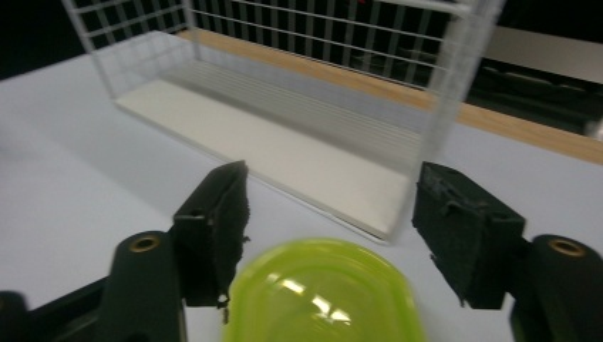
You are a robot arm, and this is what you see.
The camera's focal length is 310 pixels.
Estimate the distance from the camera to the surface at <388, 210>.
27.7 cm
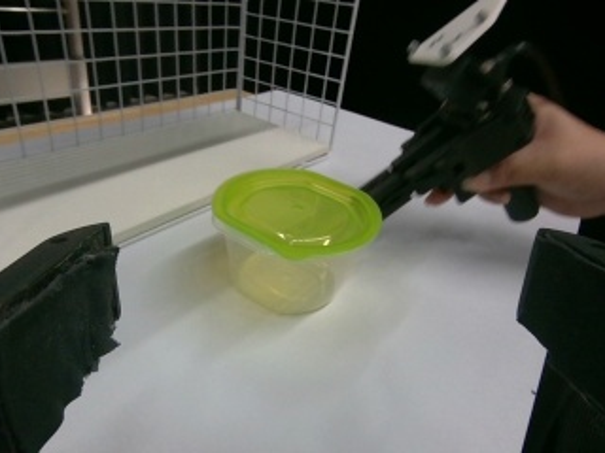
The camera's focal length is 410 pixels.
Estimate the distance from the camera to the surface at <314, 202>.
28.2 cm
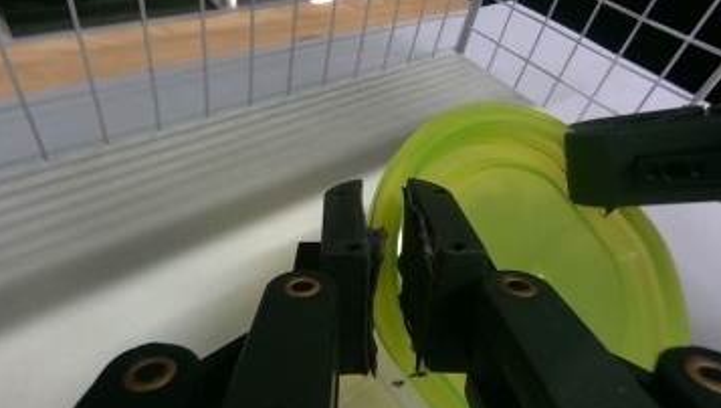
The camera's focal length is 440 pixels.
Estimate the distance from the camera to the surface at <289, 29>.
38.7 cm
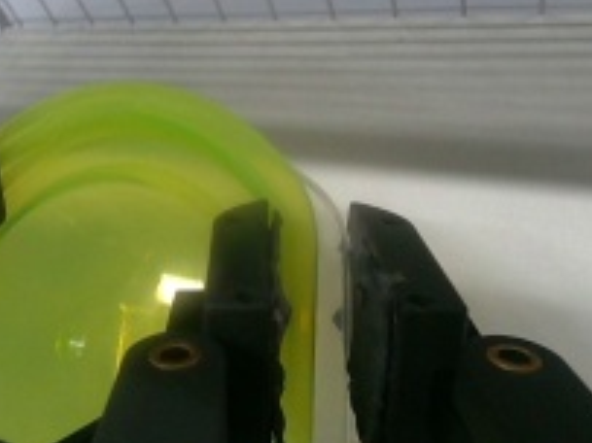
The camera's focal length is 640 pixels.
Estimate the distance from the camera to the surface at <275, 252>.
9.5 cm
